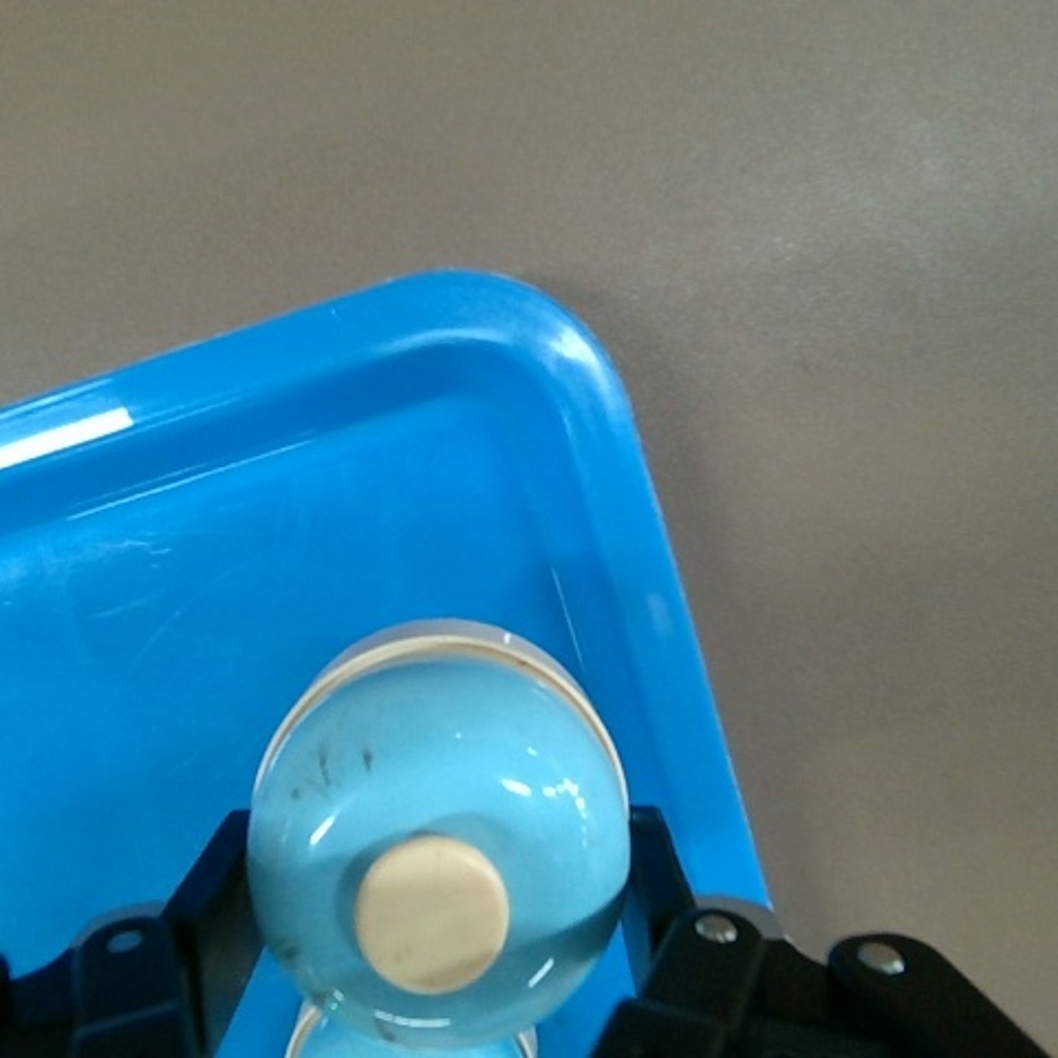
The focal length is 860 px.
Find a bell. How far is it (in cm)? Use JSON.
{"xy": [439, 847], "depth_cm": 11.4}
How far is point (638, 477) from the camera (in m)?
0.174
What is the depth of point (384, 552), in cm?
20.6
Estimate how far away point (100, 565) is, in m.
0.207
